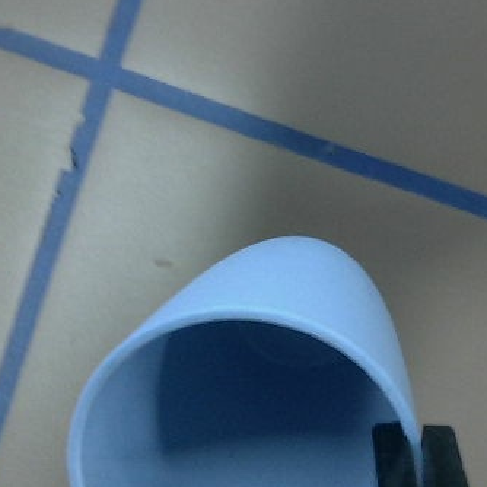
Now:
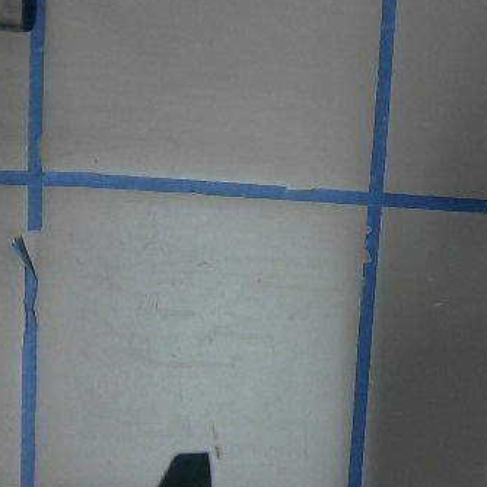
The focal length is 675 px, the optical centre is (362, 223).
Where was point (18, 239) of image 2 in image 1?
out of view
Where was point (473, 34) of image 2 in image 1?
out of view
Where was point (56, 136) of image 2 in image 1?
out of view
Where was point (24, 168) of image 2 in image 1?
out of view
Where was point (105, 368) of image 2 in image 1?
out of view
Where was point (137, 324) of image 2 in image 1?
out of view
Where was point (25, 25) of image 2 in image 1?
out of view
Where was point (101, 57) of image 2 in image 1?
out of view
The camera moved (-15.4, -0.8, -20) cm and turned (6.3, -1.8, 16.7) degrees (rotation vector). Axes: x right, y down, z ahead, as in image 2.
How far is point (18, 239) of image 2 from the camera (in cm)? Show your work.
Same point in image 1: out of view, so can't triangulate
Depth by eye ≈ 48.0 cm
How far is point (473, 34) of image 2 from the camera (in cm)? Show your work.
Same point in image 1: out of view, so can't triangulate
Depth by eye ≈ 47.3 cm
